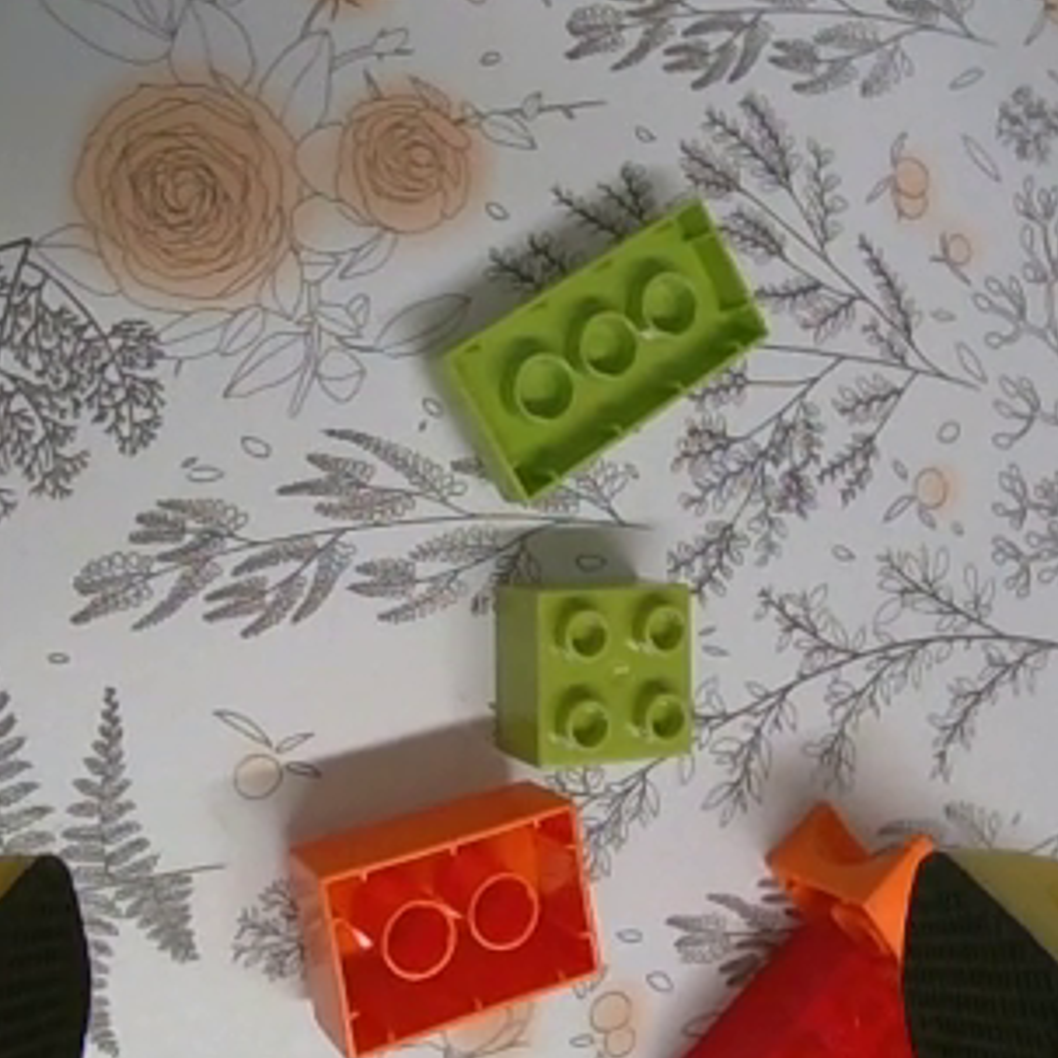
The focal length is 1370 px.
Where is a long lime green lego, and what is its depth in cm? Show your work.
Pixel: (553, 382)
Edge pixels: (558, 281), (646, 420)
Apparent span = √((646 - 558)² + (420 - 281)²) = 165 px
Physical span ≈ 3.1 cm
Depth = focal length × physical span / apparent span = 1370 × 3.1 / 165 = 25.7 cm
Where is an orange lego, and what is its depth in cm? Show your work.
Pixel: (445, 913)
Edge pixels: (417, 814), (475, 1012)
Apparent span = √((475 - 417)² + (1012 - 814)²) = 206 px
Physical span ≈ 3.4 cm
Depth = focal length × physical span / apparent span = 1370 × 3.4 / 206 = 22.6 cm
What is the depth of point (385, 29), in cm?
25.6
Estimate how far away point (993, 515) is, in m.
0.309
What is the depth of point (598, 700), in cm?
24.2
